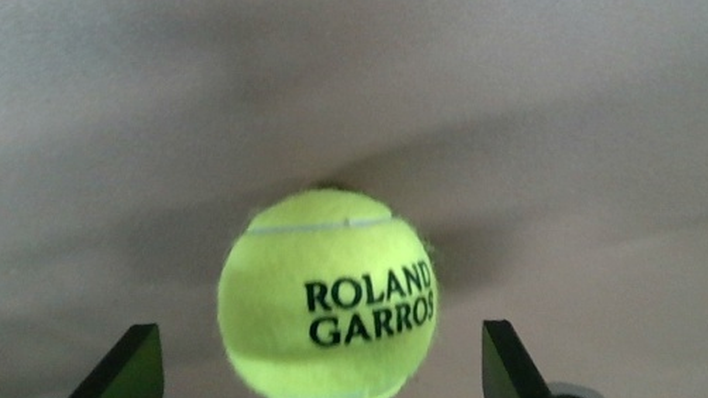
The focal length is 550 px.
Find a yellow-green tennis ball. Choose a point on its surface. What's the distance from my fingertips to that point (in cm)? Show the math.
Where the fingertips would meet: at (322, 335), depth ≈ 16.4 cm
Yellow-green tennis ball: at (329, 285), depth ≈ 14.7 cm
Forward = object depth - fingertip depth = 14.7 - 16.4 = -1.7 cm
Right of the fingertips ≈ 0.3 cm
Down from the fingertips ≈ -2.0 cm
Straight-line distance = sqrt(forward^2 + right^2 + down^2) = sqrt((-1.7)^2 + 0.3^2 + (-2.0)^2) = 2.6 cm
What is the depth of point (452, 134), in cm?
18.9
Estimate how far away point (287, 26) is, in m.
0.178
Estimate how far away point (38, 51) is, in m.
0.182
